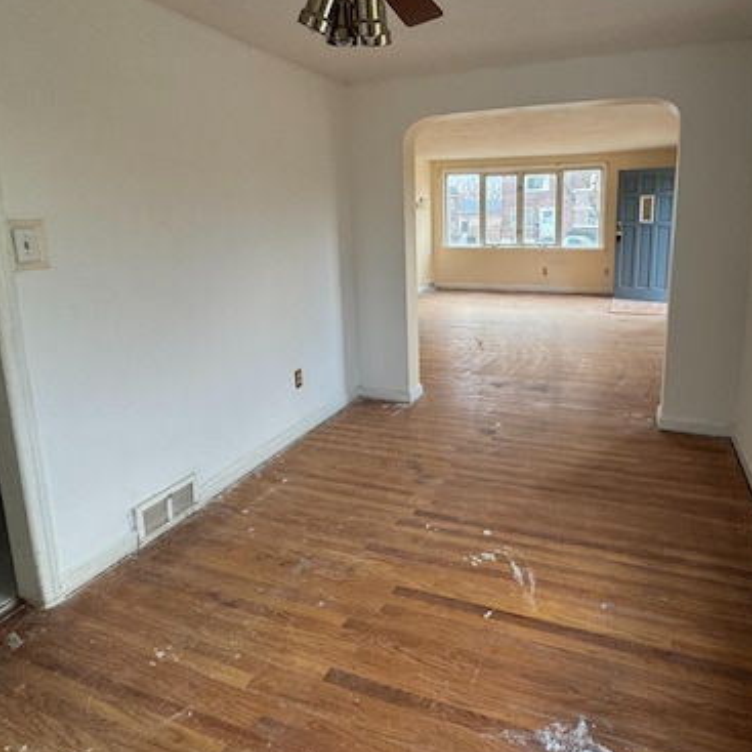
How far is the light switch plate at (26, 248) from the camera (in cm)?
166.9
